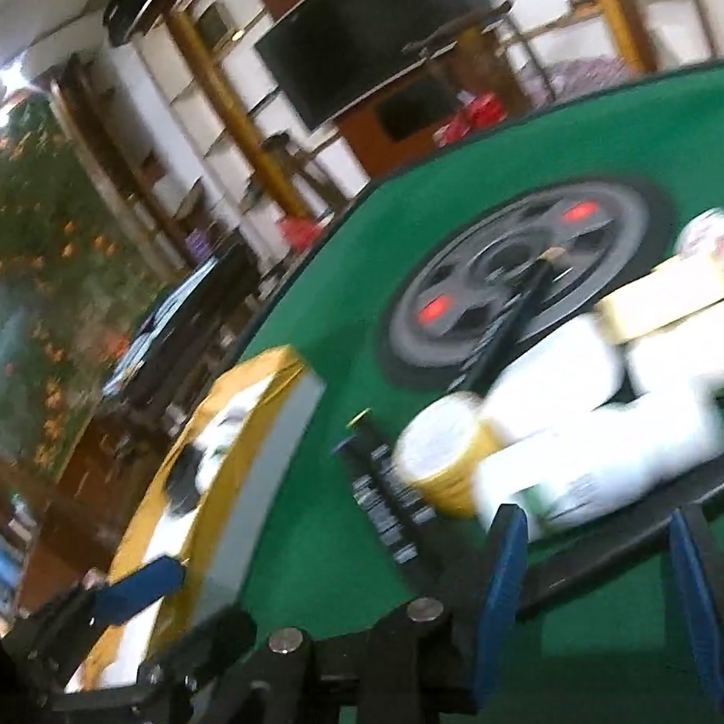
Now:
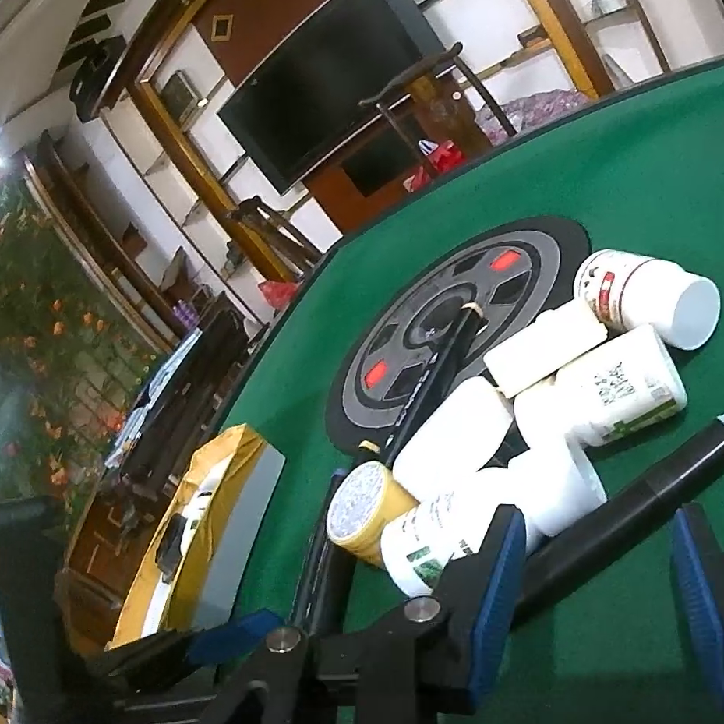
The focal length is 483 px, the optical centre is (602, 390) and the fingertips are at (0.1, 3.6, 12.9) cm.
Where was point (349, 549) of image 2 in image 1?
[427, 486]
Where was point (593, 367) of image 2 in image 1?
[720, 318]
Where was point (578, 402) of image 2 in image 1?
[706, 350]
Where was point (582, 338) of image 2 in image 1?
[709, 290]
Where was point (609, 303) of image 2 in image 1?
out of view
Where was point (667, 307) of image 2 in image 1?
out of view
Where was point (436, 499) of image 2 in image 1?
[537, 438]
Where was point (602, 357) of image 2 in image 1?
out of view
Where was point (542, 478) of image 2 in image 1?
[666, 420]
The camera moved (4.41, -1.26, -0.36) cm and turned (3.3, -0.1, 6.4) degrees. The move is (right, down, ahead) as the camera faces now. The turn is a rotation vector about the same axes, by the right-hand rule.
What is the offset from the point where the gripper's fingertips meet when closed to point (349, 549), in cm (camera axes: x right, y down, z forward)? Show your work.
In image 1: (427, 486)
Lens distortion: too large to triangulate
Depth ≈ 17.6 cm
Right of the camera ≈ -10.7 cm
Down from the camera ≈ 6.7 cm
Offset = (right, down, depth) - fingertips = (-10.7, 6.7, 17.6) - (0.1, 3.6, 12.9) = (-10.8, 3.1, 4.7) cm
Would the fingertips close on that exact spot? no
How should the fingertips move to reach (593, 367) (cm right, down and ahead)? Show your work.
In image 1: (720, 318)
Lens distortion: small
Without the rotation = (720, 318) rotated by (-3.3, 0.1, -6.4) degrees = (713, 334)
Disparity in x = 713 - 593 = 120 px
Pixels from centre = 713 - 602 = 111 px
Depth = (focal length × move right - pixels from centre × move ahead) / disparity = (483 × 4.41 - 111 × (-0.36)) / 120 = (2130.03 - (-39.96)) / 120 = 2169.99 / 120 = 18.1 cm
Right of the camera = (x - centre x) × depth / focal length = (593 - 602) × 18.1 / 483 = -0.3 cm
Down from the camera = (y - centre y) × depth / focal length = (367 - 390) × 18.1 / 483 = -0.9 cm
Offset = (right, down, depth) - fingertips = (-0.3, -0.9, 18.1) - (0.1, 3.6, 12.9) = (-0.4, -4.5, 5.2) cm
Would the fingertips close on that exact spot? no
